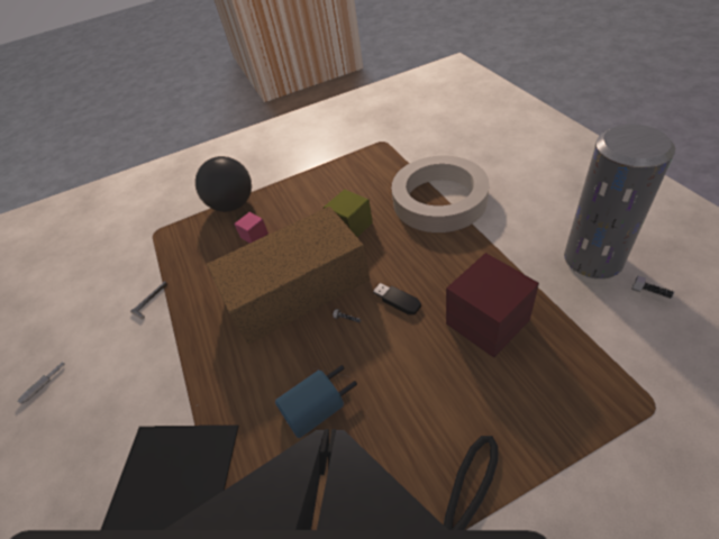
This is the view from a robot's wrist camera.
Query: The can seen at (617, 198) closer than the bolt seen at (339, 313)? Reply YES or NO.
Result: YES
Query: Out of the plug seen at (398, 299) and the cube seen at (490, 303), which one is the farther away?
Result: Looks like the plug.
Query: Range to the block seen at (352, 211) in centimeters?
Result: The depth is 47.8 cm.
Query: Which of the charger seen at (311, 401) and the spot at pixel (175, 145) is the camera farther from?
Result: The spot at pixel (175, 145) is more distant.
